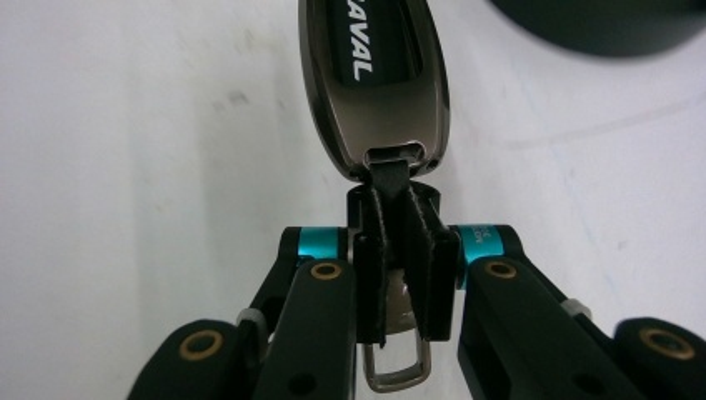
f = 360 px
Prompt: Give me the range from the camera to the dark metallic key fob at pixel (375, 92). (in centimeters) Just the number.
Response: 9.1

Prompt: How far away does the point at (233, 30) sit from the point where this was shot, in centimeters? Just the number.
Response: 18.0

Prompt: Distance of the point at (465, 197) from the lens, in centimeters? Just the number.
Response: 16.3

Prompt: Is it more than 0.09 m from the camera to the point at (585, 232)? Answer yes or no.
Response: Yes.

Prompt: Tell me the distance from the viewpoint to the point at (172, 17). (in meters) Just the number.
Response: 0.181

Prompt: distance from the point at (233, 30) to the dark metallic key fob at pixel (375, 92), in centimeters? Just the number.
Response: 12.5

